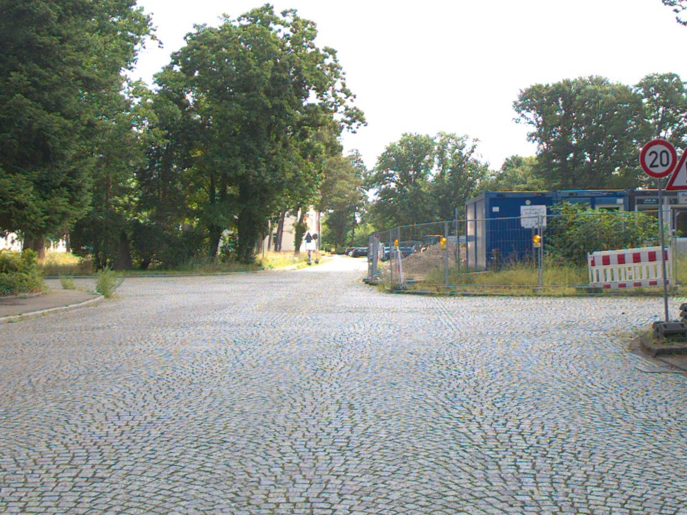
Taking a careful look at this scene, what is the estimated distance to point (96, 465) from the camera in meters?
6.61

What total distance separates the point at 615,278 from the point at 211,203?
4636cm

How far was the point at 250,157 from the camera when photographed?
2392 inches

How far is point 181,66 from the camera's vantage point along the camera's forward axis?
62.4 m

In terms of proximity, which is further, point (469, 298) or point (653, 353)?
point (469, 298)

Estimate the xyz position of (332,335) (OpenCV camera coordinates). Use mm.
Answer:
(-174, 1247, 16070)

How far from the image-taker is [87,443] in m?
7.29

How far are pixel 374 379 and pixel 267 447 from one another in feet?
12.2

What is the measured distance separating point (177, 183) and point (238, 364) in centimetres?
5153

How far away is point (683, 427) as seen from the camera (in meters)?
8.13

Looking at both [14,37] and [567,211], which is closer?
[14,37]

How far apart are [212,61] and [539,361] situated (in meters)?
50.3

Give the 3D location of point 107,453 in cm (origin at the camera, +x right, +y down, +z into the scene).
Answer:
(-170, 135, 690)

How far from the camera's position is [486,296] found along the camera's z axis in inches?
1012

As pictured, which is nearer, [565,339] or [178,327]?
[565,339]

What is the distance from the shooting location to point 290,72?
206 ft

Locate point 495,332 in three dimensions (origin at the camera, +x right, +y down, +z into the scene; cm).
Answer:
(268, 126, 1672)

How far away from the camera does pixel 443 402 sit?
30.0 ft

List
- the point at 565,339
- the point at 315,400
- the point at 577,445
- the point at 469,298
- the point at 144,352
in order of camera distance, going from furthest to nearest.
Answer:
the point at 469,298, the point at 565,339, the point at 144,352, the point at 315,400, the point at 577,445

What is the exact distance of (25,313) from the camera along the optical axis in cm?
2349

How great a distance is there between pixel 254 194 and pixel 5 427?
61.6 metres

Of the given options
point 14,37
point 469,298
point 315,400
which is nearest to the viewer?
point 315,400

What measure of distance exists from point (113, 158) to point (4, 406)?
47.1 metres
